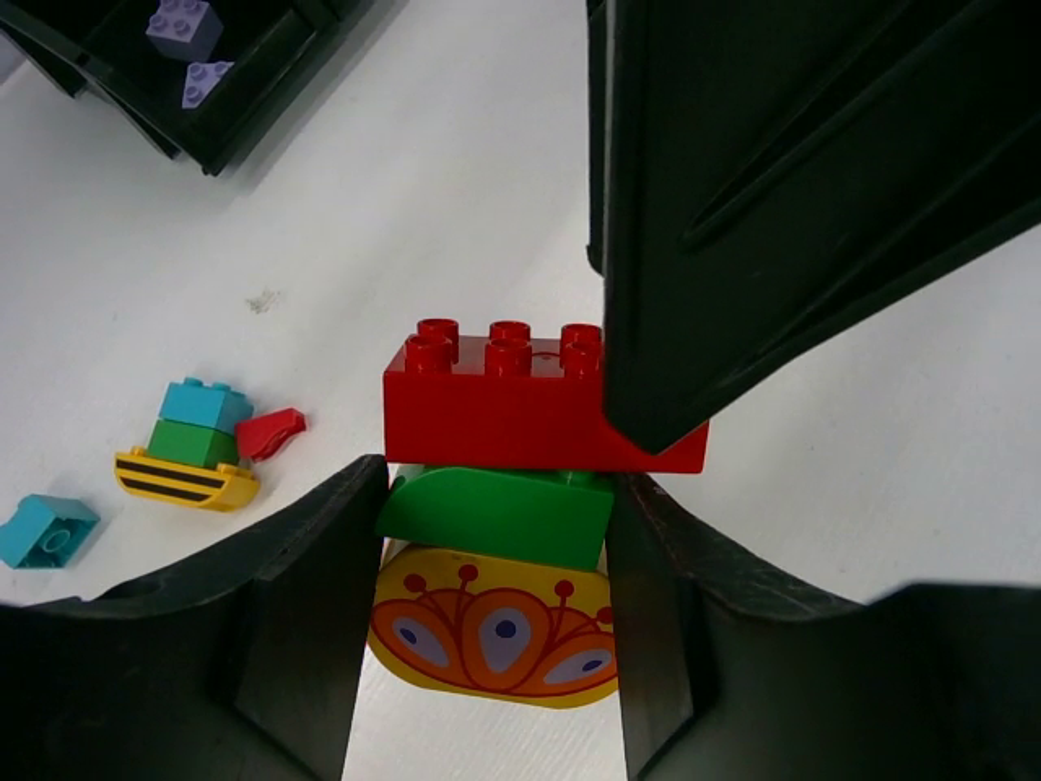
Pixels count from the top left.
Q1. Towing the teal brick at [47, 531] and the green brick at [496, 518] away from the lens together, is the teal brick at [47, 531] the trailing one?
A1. no

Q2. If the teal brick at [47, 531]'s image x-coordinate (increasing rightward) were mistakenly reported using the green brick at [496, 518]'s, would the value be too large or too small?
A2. too large

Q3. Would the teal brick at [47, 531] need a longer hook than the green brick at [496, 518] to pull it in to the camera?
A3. yes

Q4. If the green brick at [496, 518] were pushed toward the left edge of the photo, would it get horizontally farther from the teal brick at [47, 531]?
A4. no

